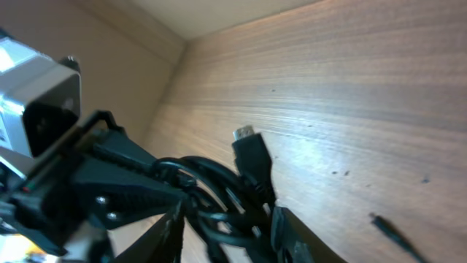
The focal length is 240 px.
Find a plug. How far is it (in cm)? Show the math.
Location: (253, 161)
Endpoints: (240, 173), (271, 161)
Span in pixels = sqrt((271 - 240)^2 + (173 - 161)^2) = 33 px
Real span: about 1.9 cm
Distance = focal length * real span / span in pixels = 240 * 1.9 / 33 = 13.8 cm
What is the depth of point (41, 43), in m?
0.745
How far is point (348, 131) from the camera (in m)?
0.328
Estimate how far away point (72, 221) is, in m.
0.163
